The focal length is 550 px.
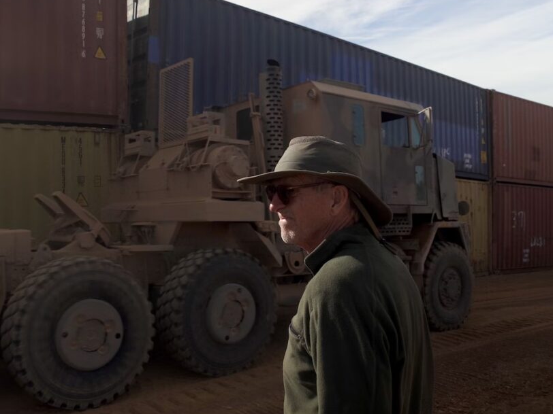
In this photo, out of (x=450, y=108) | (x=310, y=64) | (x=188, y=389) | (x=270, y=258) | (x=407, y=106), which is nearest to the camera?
(x=188, y=389)

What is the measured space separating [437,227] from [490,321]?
1.69 meters

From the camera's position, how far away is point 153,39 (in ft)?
26.0

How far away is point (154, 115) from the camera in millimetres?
7722

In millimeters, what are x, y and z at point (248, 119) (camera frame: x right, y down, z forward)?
(-316, -1010, 6320)

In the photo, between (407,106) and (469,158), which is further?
(469,158)

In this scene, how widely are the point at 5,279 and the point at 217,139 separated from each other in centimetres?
224

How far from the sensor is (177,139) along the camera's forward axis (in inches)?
236

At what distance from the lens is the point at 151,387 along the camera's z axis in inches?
188

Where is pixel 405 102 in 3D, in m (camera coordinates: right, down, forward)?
(1.63, -1.32, 6.93)

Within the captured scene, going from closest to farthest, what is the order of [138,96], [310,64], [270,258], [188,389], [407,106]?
[188,389]
[270,258]
[407,106]
[138,96]
[310,64]

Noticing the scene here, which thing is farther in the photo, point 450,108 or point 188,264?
point 450,108

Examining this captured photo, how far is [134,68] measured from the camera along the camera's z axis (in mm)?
8119

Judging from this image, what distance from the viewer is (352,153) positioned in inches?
65.4

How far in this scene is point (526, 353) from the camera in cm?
593

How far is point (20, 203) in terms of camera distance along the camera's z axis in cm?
676

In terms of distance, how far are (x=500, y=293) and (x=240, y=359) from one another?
721 centimetres

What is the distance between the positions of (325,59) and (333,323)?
9.76 metres

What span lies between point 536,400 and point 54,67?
21.5ft

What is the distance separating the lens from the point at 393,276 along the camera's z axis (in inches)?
55.4

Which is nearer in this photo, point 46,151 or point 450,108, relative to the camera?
point 46,151

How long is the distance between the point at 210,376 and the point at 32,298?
69.5 inches

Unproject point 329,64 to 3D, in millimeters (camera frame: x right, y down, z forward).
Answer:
(1018, -2756, 10566)
